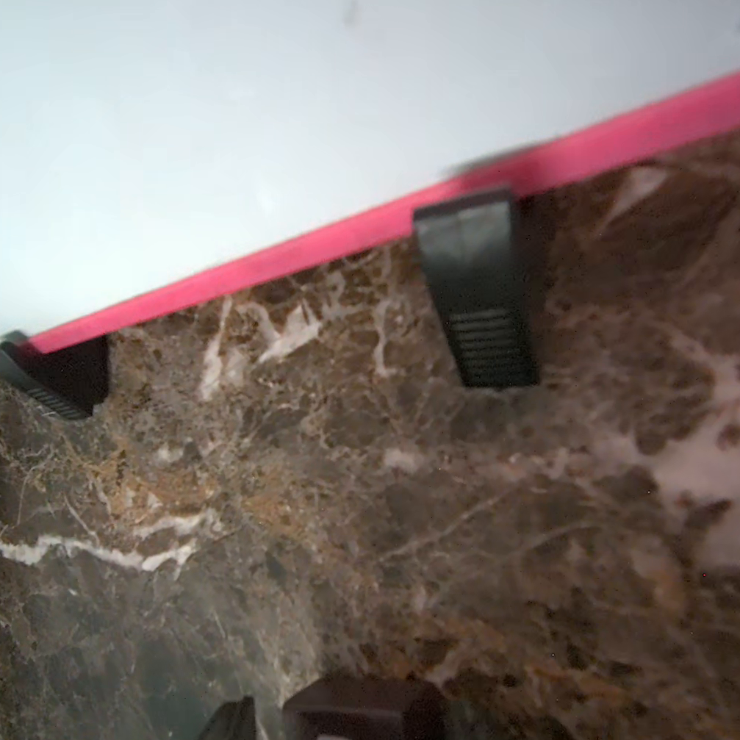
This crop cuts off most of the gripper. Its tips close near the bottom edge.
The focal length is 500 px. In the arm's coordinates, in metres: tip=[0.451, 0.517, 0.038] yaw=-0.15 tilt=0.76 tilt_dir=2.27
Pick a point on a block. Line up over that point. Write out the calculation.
Block: pixel (362, 724)
Going straight down, the gripper lands at: (350, 717)
Offset right in the picture: about 0.004 m
Offset up in the picture: about 0.000 m
Picture right, in the arm's axes = (cos(yaw), sin(yaw)) = (cos(-0.15), sin(-0.15)) = (0.989, -0.149)
Picture up, in the arm's axes = (-sin(yaw), cos(yaw)) = (0.149, 0.989)
Move = offset right * picture right + offset up * picture up = 0.004 * (0.989, -0.149) + 0.000 * (0.149, 0.989) = (0.004, -0.001) m
New position = tip + move = (0.451, 0.517) + (0.004, -0.001) = (0.455, 0.516) m
Length of the move = sqrt(0.004^2 + (-0.001)^2) = 0.004 m
Lined up to begin with (within 0.02 m)? 0.004 < 0.02, so yes
